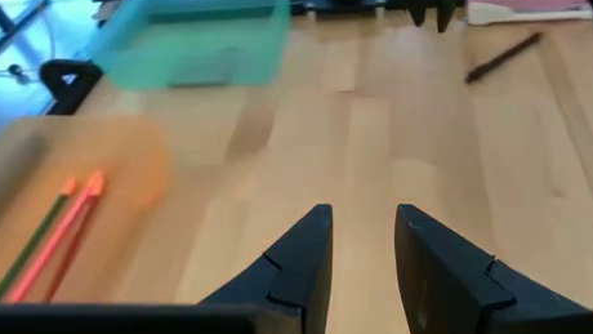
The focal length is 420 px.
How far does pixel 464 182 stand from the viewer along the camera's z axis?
0.406 m

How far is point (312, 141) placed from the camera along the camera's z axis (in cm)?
48.2

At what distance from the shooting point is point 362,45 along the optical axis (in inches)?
23.13

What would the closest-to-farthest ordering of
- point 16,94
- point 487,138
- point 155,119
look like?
1. point 487,138
2. point 155,119
3. point 16,94

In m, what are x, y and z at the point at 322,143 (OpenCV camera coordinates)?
(0.031, -0.027, 0.476)

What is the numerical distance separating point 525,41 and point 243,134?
1.281ft

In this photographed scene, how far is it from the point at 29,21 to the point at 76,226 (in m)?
3.259

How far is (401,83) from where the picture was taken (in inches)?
20.47

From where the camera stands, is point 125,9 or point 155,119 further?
point 125,9

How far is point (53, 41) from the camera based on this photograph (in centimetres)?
279.2

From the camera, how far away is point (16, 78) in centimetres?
255.6

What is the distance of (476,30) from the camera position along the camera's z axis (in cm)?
56.8

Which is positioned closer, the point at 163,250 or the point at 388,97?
the point at 163,250

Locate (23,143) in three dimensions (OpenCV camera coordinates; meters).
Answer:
(-0.313, -0.027, 0.502)

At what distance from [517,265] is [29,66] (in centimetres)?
298.2

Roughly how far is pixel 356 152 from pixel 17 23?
3.353 meters

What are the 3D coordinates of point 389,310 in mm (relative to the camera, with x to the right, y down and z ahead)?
(77, 117, 339)

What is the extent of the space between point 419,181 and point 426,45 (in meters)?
0.242

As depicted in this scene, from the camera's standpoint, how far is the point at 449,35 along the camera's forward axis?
0.572m

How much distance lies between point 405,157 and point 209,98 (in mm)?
277

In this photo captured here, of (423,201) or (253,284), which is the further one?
(423,201)

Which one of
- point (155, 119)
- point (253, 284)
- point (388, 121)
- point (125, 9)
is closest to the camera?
point (253, 284)

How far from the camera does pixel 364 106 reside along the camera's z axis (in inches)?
19.87
